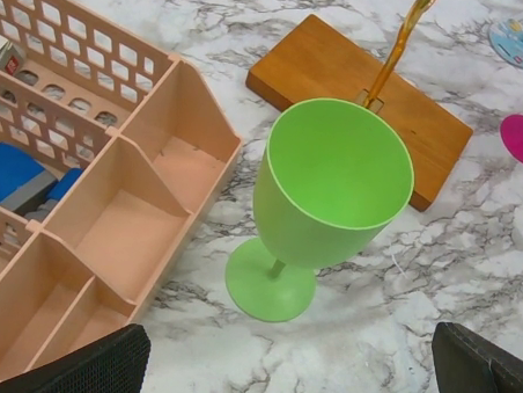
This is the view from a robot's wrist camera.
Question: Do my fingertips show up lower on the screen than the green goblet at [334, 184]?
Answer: Yes.

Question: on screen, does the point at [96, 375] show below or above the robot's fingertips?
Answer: Below.

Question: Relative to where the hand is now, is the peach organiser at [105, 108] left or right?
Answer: Left.

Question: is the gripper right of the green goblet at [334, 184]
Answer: No.

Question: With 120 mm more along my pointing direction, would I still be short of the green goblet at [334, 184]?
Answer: Yes.

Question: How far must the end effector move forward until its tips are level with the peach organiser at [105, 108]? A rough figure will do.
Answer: Roughly 29 cm.

